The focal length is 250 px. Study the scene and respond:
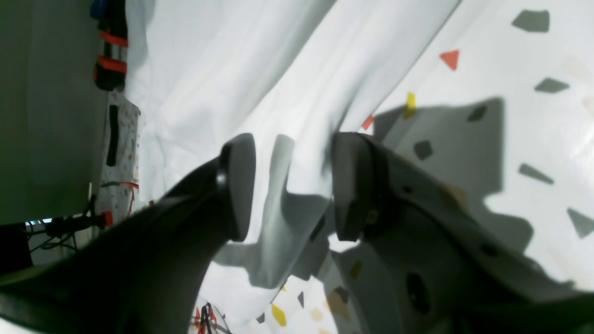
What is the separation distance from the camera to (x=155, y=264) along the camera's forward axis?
0.061m

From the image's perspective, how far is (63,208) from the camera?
0.505 metres

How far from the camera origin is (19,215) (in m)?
0.457

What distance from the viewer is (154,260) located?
60 millimetres

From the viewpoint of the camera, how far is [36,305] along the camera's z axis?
0.132 feet

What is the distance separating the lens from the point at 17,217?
0.456 metres

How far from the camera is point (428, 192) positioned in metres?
0.073
